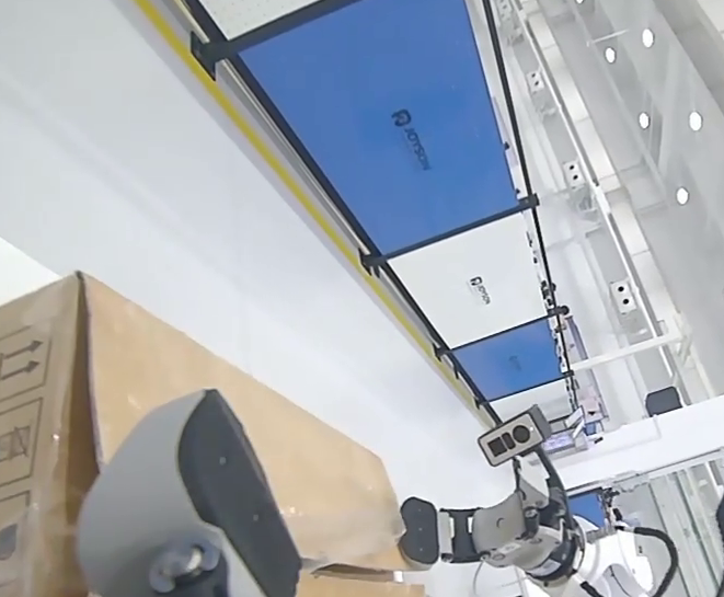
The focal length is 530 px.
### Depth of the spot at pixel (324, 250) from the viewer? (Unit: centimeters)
292.2

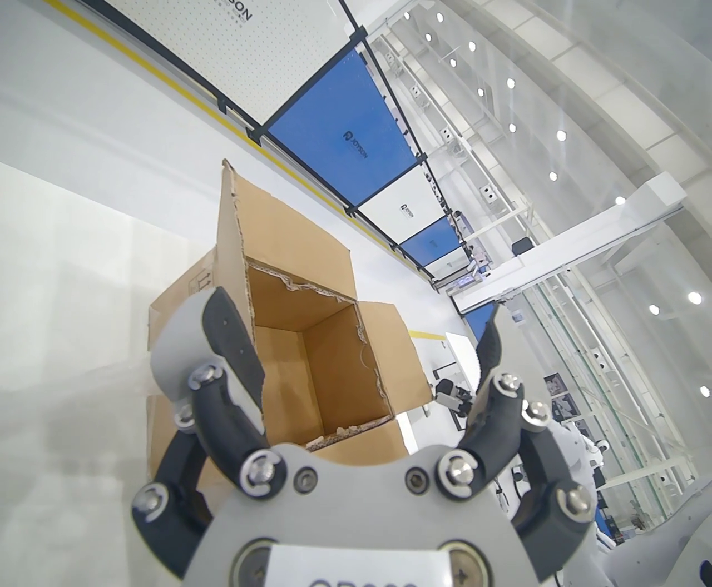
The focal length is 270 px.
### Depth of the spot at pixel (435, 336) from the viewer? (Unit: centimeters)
391.7

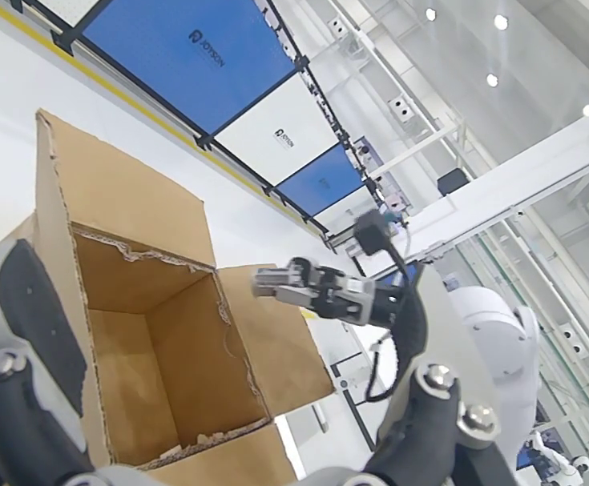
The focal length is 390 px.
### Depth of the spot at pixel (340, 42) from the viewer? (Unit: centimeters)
646.0

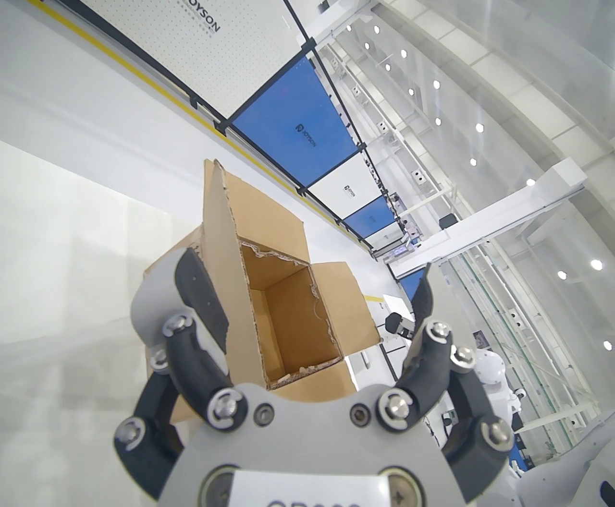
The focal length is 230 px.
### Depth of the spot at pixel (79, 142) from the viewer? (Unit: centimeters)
99.3

